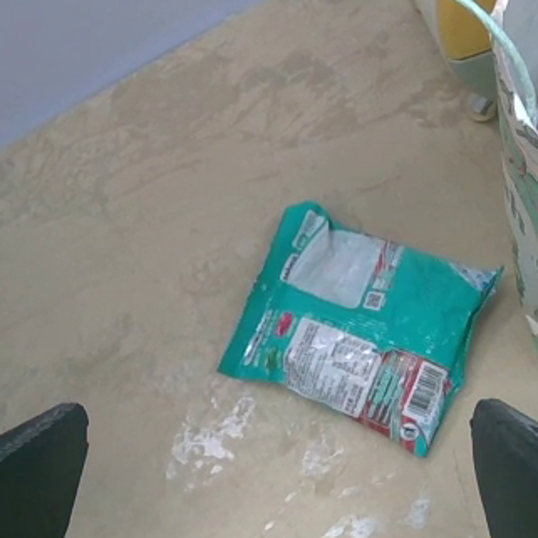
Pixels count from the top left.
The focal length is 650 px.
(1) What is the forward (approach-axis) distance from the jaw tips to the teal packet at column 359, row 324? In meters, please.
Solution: Something like 0.193 meters.
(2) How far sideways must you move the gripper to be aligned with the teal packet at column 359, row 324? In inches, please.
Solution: My estimate is 1.5 inches right.
